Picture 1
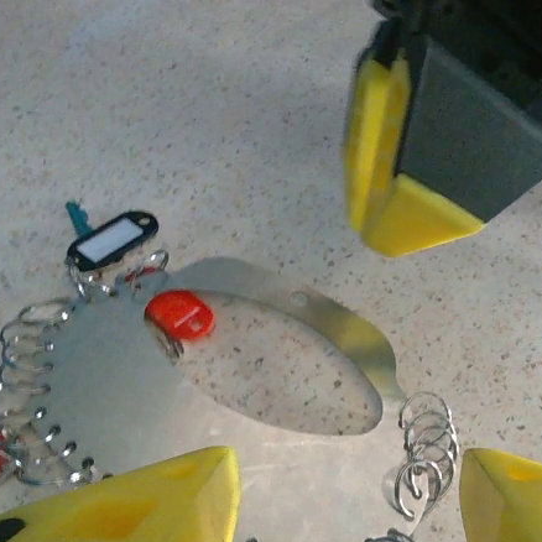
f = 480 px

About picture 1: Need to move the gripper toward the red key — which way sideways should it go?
left
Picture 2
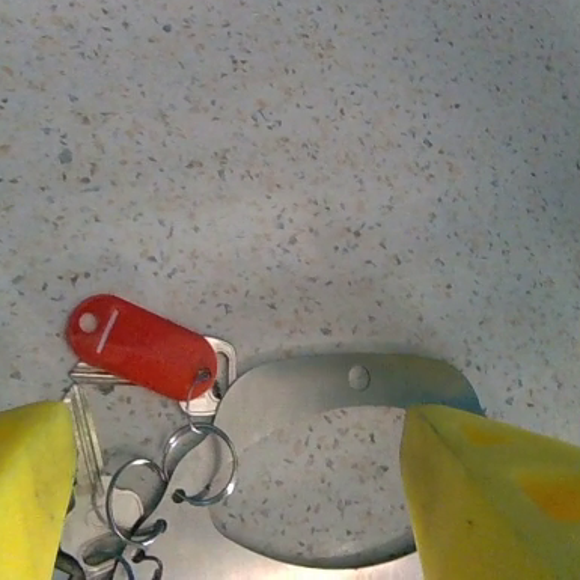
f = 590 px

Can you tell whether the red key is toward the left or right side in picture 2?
left
